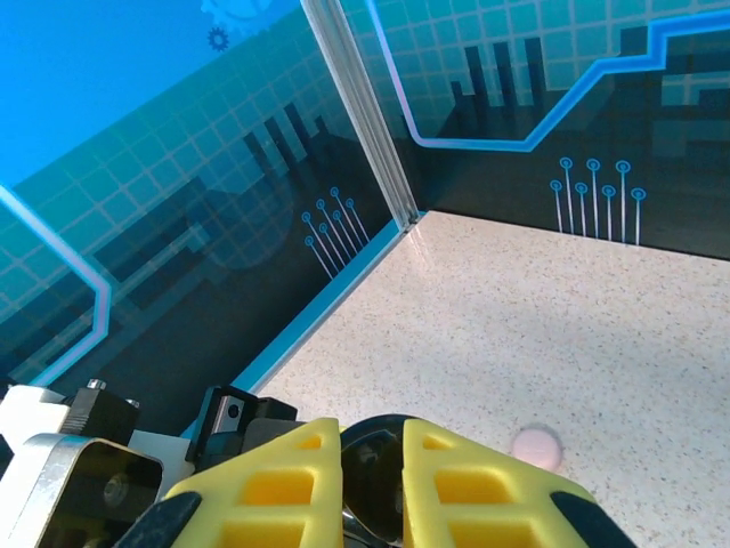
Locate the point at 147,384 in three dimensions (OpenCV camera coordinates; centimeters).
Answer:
(-32.3, 15.6, 65.6)

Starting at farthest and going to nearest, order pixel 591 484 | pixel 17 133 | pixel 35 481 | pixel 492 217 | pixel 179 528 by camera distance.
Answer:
pixel 492 217 > pixel 17 133 > pixel 591 484 > pixel 35 481 > pixel 179 528

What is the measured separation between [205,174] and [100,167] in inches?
5.33

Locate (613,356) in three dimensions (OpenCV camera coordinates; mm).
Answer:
(289, 92, 519)

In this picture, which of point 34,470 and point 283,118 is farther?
point 283,118

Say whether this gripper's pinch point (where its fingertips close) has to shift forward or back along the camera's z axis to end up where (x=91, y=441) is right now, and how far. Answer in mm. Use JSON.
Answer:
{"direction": "forward", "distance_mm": 35}

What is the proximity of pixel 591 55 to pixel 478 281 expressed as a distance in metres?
0.330

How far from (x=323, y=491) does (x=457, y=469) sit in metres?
0.022

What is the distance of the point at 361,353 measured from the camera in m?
0.675

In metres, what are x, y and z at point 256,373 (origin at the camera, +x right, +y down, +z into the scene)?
(-0.185, 0.159, 0.746)

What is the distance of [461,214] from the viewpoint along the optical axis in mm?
835

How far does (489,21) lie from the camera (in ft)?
1.809

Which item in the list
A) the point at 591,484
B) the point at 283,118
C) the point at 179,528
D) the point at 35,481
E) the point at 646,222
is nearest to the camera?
the point at 179,528

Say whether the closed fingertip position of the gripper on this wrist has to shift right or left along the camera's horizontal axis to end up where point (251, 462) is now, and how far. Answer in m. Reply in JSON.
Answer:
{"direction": "left", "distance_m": 0.020}

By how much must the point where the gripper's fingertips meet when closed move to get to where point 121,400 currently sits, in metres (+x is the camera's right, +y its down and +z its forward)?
(-0.087, 0.008, 0.062)

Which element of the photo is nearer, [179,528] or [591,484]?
[179,528]

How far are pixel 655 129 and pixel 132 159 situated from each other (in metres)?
0.638

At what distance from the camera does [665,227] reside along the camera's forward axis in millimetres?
581

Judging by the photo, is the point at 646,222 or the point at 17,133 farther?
the point at 646,222

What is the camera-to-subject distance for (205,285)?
0.683 m

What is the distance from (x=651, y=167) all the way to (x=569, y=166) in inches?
4.02

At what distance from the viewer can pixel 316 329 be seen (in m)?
0.755

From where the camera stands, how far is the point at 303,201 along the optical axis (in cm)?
76.8

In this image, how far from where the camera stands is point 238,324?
0.738 metres

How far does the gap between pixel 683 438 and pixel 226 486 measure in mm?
509

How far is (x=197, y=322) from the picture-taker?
688 mm

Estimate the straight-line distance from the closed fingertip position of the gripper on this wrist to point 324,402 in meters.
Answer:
0.561
